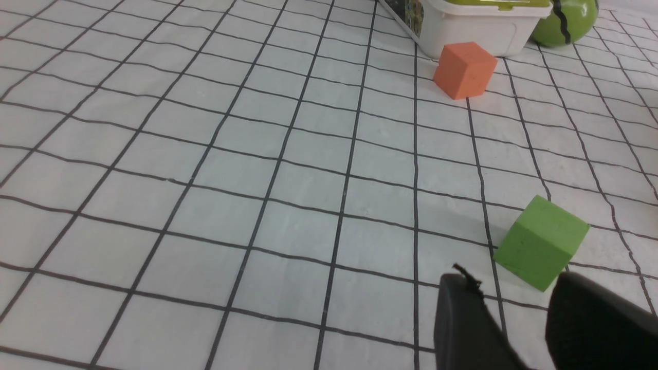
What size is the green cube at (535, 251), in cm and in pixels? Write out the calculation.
Real size ~ 4.8 cm
Edge pixels: (518, 276), (563, 210)
Size in pixels = sqrt((563 - 518)**2 + (276 - 210)**2) = 80 px
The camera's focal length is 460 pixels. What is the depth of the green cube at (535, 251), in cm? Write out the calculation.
Depth = focal length * real size / size in pixels = 460 * 4.8 / 80 = 27.6 cm
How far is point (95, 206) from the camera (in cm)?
27.0
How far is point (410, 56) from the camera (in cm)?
47.8
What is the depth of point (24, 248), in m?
0.242
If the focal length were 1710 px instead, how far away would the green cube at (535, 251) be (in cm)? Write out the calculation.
Depth = focal length * real size / size in pixels = 1710 * 4.8 / 80 = 102.6 cm
